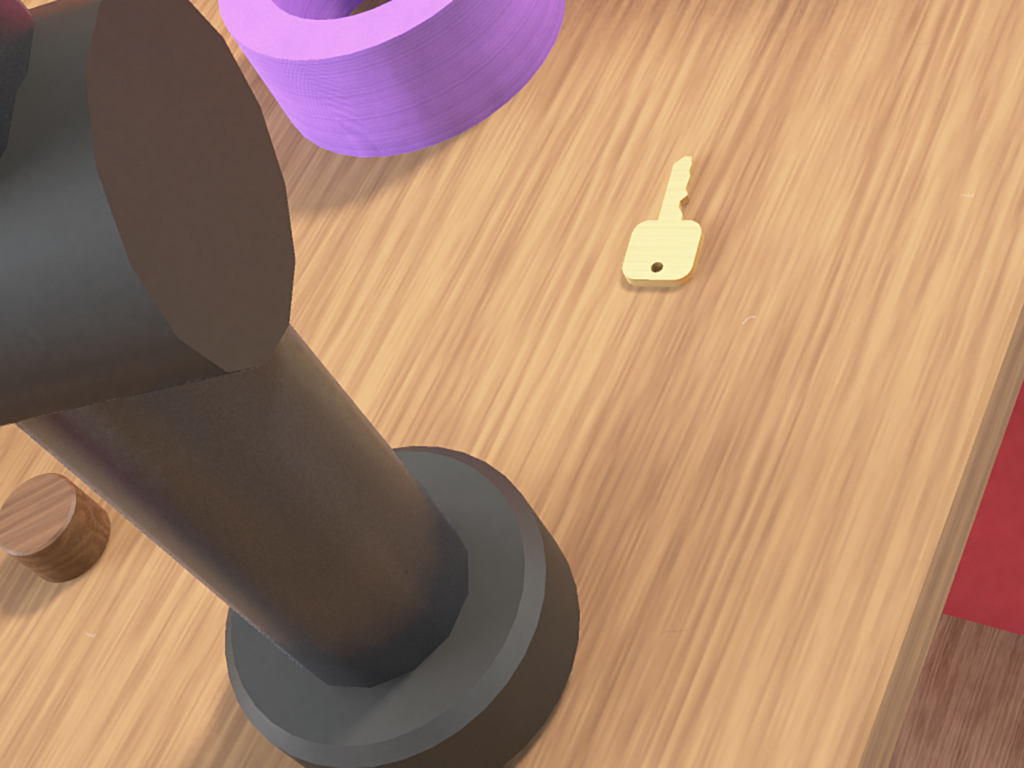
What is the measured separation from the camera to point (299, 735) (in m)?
0.365

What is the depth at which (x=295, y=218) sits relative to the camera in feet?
1.698

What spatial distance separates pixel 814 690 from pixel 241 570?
14.2cm

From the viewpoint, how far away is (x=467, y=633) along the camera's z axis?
364 mm

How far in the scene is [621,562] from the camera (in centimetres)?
40.0

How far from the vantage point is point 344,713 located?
36.4 centimetres

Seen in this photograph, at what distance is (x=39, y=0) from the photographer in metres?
0.649

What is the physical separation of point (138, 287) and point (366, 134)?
29.1 cm

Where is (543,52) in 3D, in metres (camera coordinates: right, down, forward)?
(0.011, -0.113, 0.514)

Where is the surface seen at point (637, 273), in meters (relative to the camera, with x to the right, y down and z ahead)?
(0.037, -0.033, 0.447)

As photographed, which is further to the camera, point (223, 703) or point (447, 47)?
point (447, 47)

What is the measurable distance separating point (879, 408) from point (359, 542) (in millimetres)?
151

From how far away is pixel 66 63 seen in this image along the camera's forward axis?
227 millimetres

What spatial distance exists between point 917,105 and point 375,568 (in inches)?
8.90

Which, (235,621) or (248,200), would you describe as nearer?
(248,200)

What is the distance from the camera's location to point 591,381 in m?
0.436

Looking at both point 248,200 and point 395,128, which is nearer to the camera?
point 248,200

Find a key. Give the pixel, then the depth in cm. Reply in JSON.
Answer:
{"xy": [666, 239], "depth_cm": 45.0}
